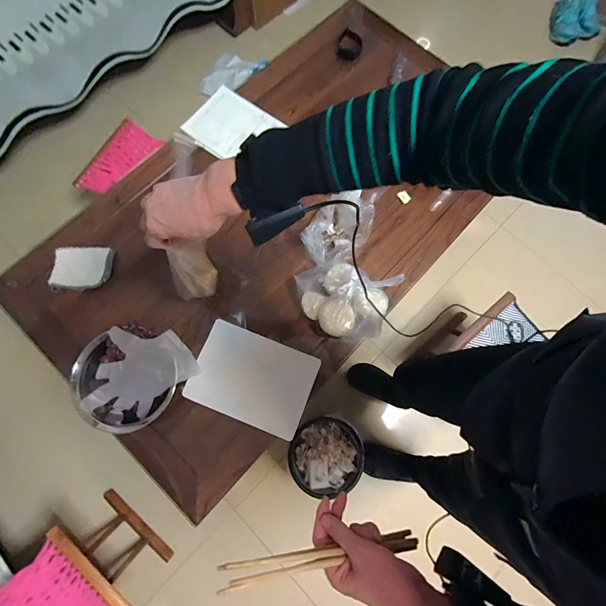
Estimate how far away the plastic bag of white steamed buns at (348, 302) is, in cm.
78.5
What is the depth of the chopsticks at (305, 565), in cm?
37.6
